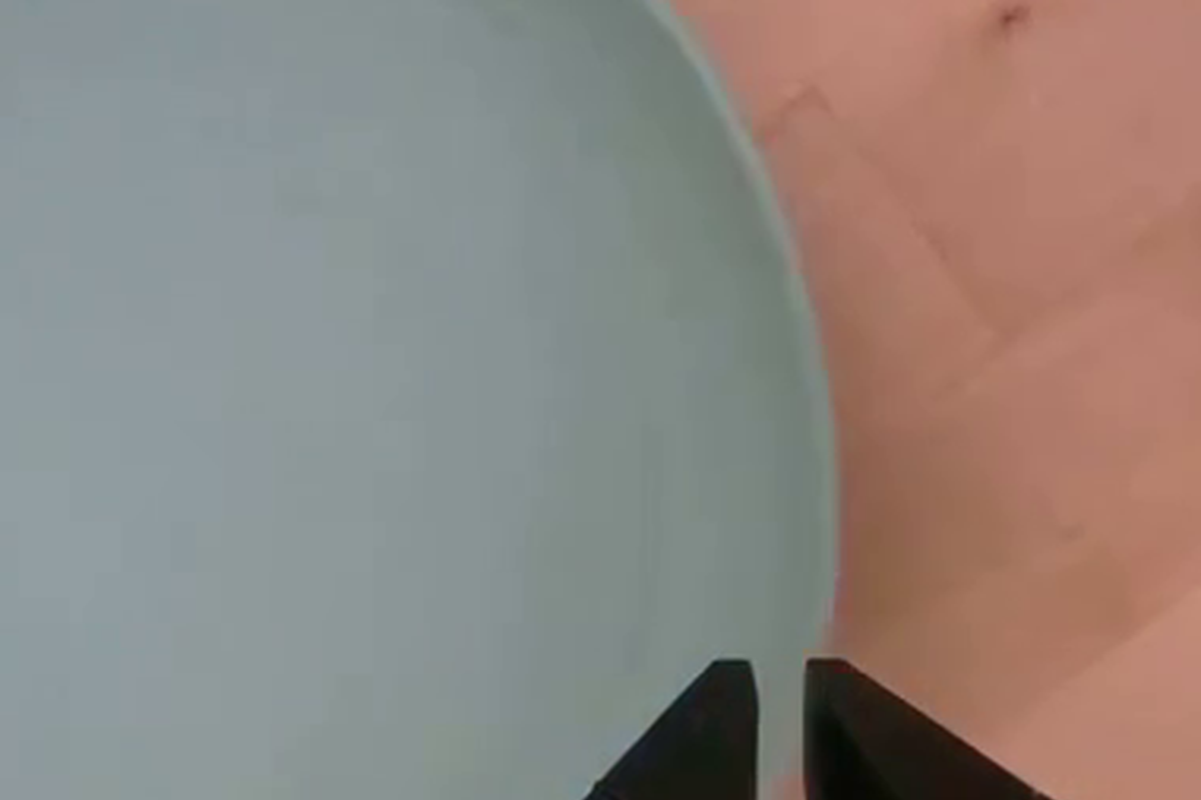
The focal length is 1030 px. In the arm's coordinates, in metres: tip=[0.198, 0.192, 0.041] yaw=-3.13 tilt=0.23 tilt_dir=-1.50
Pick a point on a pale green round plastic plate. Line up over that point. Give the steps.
Pale green round plastic plate: at (251, 428)
Spot straight below the gripper: (757, 632)
Offset right in the picture: about -0.078 m
Offset up in the picture: about 0.032 m
Picture right, in the arm's axes = (cos(yaw), sin(yaw)) = (cos(-3.13), sin(-3.13)) = (-1.000, -0.012)
Picture up, in the arm's axes = (-sin(yaw), cos(yaw)) = (0.012, -1.000)
Move = offset right * picture right + offset up * picture up = -0.078 * (-1.000, -0.012) + 0.032 * (0.012, -1.000) = (0.078, -0.031) m
Target = tip + move = (0.198, 0.192) + (0.078, -0.031) = (0.276, 0.161) m
Distance to move = sqrt(0.078^2 + (-0.031)^2) = 0.084 m
Lined up before the move (within 0.02 m)? 0.084 >= 0.02, so no
